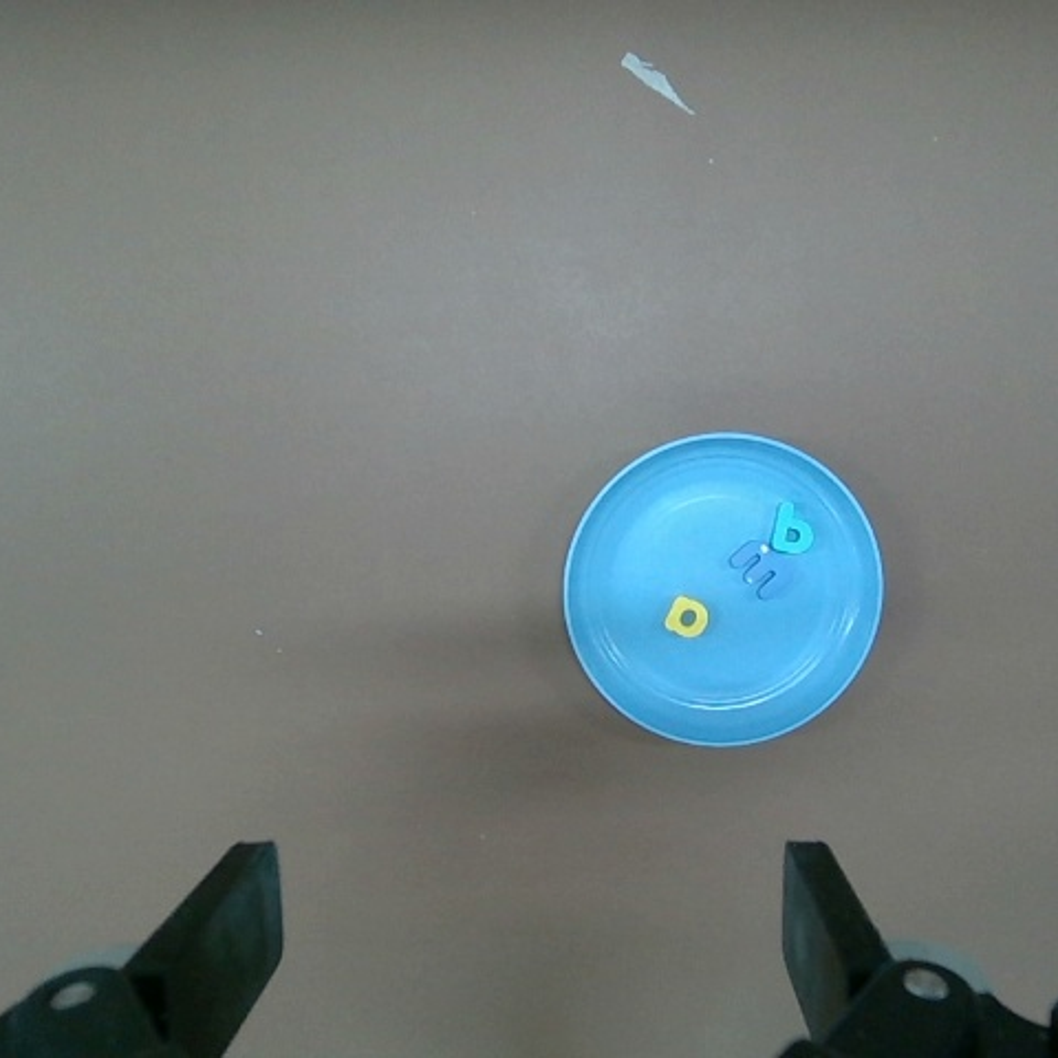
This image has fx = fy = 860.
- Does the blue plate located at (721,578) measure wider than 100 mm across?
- Yes
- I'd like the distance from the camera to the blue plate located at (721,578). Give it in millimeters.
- 543 mm
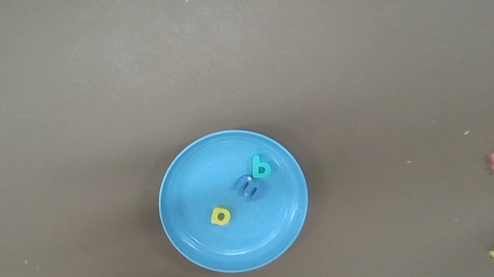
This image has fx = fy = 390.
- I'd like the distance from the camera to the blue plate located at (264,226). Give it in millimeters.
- 540 mm
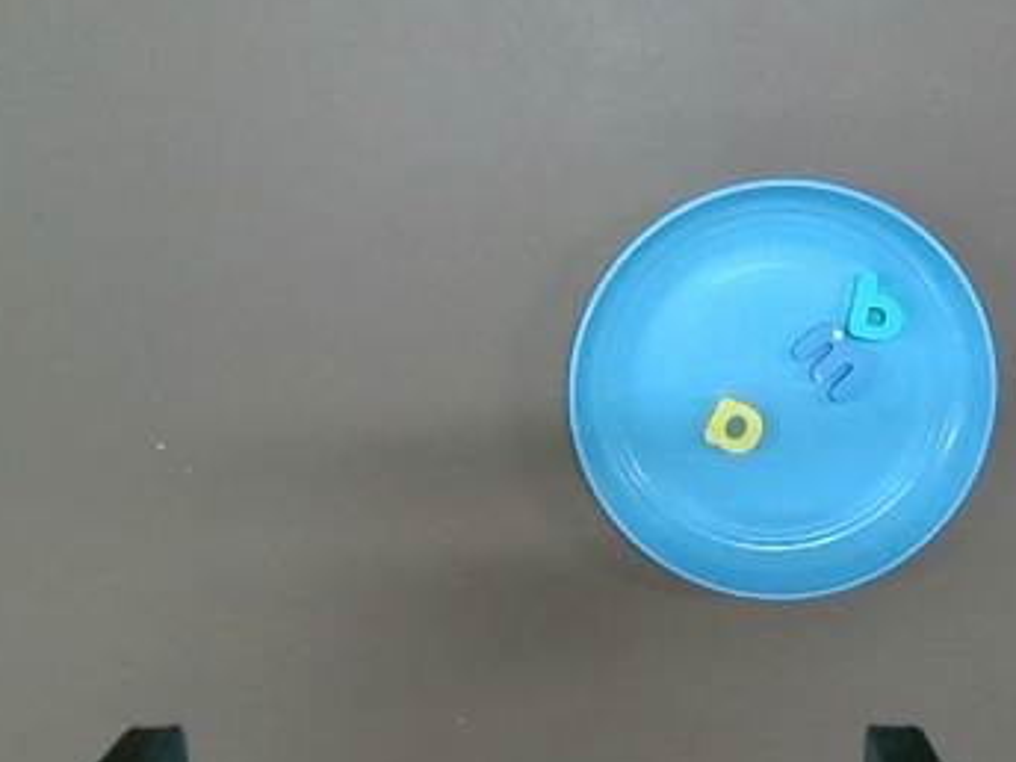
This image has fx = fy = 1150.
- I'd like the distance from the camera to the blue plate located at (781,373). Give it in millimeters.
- 543 mm
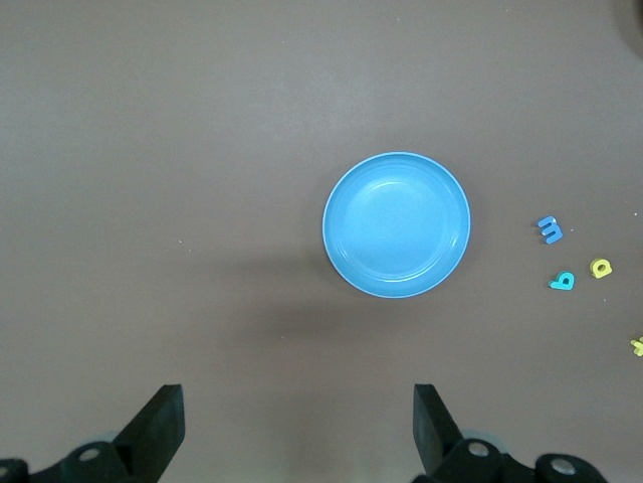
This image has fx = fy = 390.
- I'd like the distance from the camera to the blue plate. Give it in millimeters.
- 535 mm
